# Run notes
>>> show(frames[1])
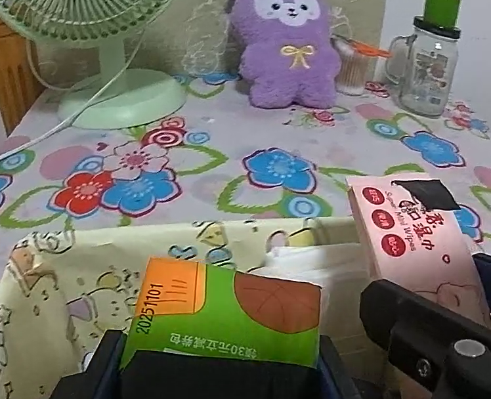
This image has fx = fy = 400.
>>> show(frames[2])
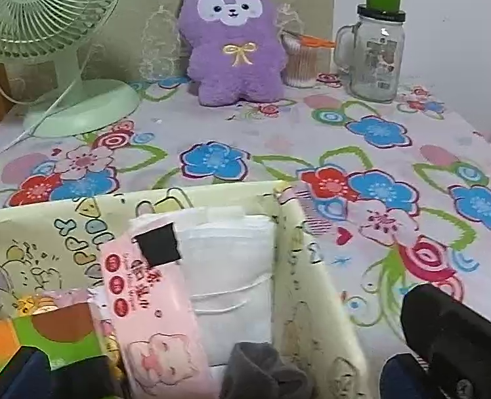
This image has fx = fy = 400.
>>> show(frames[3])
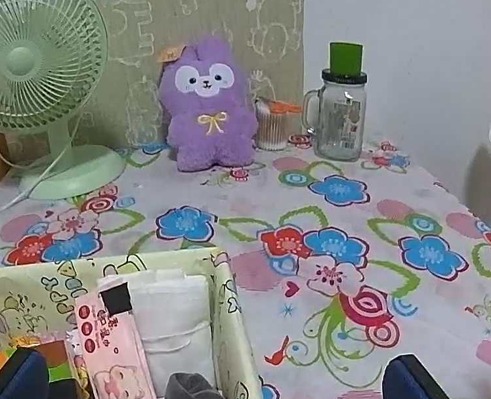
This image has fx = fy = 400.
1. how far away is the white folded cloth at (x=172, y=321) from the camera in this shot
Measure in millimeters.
238 millimetres.
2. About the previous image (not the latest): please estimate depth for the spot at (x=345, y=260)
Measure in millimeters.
305 millimetres, roughly.
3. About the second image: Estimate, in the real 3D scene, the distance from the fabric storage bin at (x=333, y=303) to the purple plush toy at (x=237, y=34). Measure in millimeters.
The distance is about 460 millimetres.
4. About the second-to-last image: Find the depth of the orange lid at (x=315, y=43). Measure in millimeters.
Estimated at 553 millimetres.
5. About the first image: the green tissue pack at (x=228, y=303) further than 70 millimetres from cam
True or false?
True.
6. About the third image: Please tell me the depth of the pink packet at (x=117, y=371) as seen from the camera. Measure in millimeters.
About 209 millimetres from the camera.
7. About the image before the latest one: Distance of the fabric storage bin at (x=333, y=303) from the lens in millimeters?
It's roughly 147 millimetres from the lens.
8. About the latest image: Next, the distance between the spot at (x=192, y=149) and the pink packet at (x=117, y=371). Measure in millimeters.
approx 426 millimetres
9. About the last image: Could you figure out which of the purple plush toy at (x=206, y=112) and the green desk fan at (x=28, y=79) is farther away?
The purple plush toy is farther.
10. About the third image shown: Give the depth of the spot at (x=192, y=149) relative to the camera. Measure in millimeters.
Maybe 598 millimetres.
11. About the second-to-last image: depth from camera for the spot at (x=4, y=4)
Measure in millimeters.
I'd estimate 338 millimetres.
